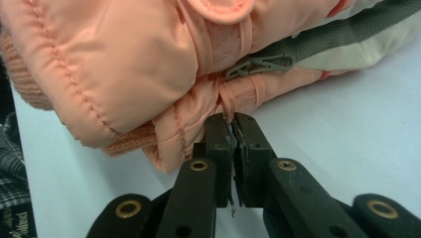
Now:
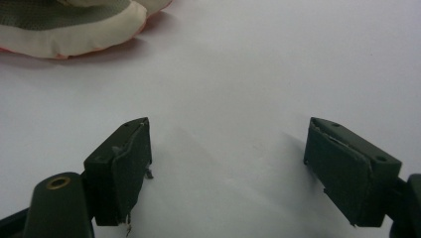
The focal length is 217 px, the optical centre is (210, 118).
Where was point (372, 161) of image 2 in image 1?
on the gripper
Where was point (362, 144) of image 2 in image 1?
on the gripper
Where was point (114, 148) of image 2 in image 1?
on the gripper
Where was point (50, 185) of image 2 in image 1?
on the gripper
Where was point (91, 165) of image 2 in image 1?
on the gripper
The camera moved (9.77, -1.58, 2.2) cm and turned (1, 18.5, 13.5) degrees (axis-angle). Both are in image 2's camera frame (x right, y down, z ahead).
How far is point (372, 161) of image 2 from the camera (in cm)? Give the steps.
In image 1: it moves with the camera, so can't triangulate
Depth by eye ≈ 6.1 cm
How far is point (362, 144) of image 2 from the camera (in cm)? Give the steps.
In image 1: it moves with the camera, so can't triangulate
Depth by eye ≈ 7.0 cm
